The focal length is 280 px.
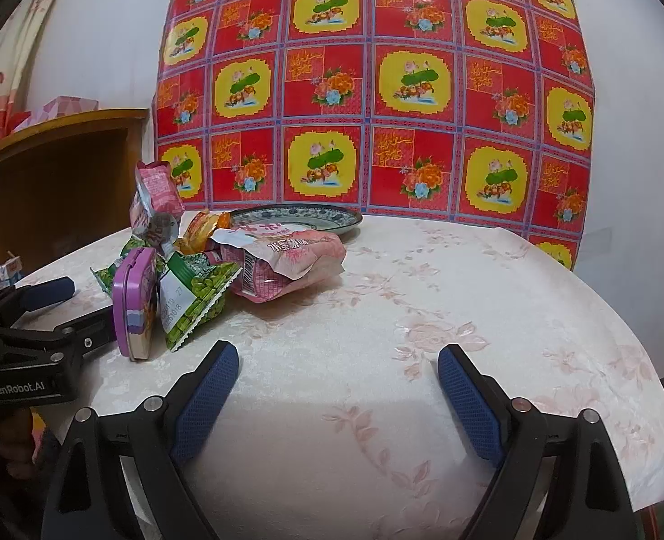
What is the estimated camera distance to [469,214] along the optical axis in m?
0.408

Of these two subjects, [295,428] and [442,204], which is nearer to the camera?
[295,428]

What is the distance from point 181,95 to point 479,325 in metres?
0.622

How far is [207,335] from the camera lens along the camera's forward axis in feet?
0.465

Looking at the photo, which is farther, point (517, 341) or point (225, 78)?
point (225, 78)

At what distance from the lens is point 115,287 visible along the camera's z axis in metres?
0.106

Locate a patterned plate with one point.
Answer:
[294, 219]

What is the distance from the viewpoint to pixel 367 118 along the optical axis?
1.256 ft

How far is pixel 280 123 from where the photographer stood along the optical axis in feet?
1.354

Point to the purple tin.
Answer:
(134,302)

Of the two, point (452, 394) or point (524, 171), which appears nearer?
point (452, 394)

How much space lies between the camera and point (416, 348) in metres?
0.129

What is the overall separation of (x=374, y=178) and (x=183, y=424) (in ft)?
1.371

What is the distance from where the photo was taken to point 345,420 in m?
0.092

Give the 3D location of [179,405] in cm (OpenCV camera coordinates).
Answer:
(-4.5, 4.0, 6.6)

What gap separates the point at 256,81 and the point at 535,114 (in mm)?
477

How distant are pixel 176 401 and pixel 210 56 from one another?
1.918 ft

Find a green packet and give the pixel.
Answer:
[195, 298]

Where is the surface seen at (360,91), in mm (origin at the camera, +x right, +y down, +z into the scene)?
(42, -277, 367)

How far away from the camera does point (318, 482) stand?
0.068 m
